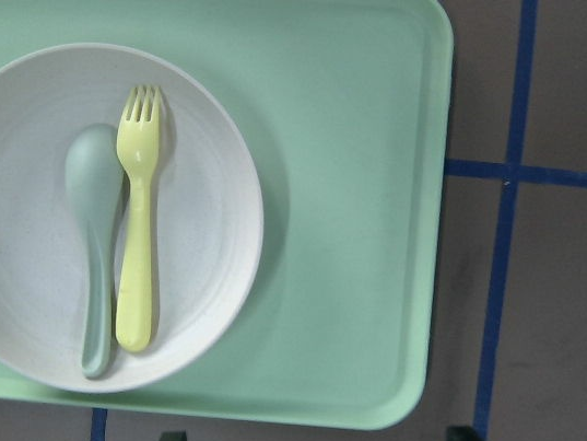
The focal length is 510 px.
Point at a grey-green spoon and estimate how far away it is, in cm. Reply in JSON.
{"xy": [93, 169], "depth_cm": 29.4}
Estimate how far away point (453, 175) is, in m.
0.311
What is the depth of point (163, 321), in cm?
31.1
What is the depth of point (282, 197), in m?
0.314
